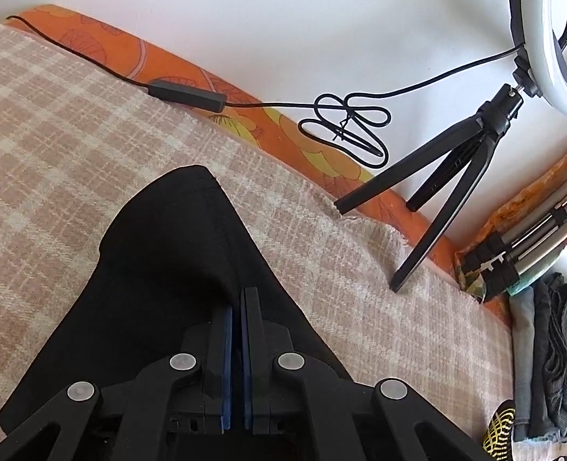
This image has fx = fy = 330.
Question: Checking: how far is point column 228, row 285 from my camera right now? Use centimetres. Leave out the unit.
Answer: 11.9

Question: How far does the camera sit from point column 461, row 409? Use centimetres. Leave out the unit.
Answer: 26.1

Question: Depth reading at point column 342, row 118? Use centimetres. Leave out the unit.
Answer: 27.3

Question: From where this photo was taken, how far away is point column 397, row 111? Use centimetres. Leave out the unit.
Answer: 31.8

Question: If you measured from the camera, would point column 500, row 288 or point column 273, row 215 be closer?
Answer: point column 273, row 215

